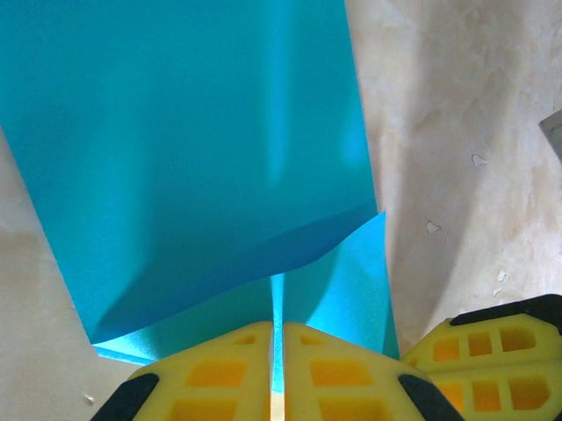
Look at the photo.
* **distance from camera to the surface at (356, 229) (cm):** 11.8
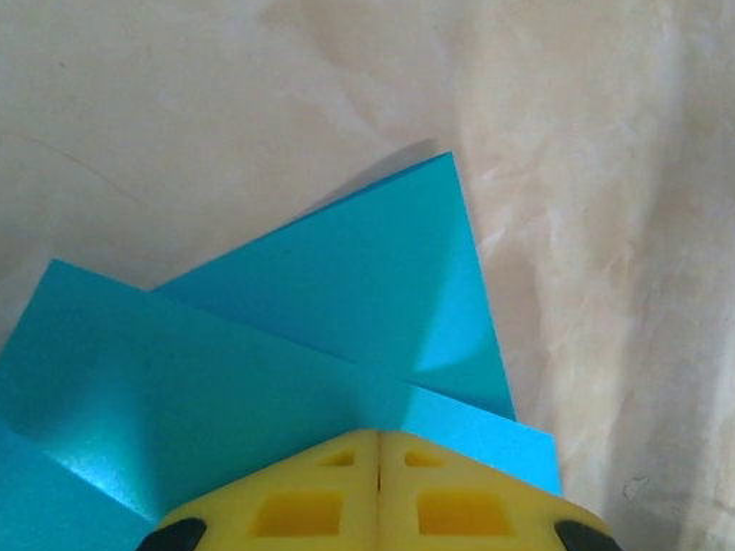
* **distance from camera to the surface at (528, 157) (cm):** 12.5
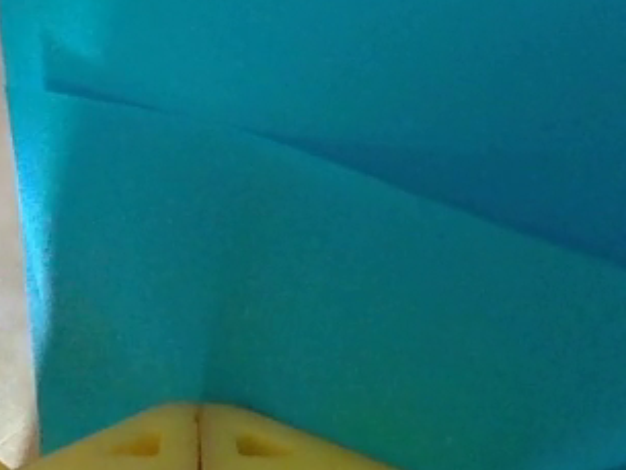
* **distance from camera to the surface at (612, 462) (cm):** 7.0
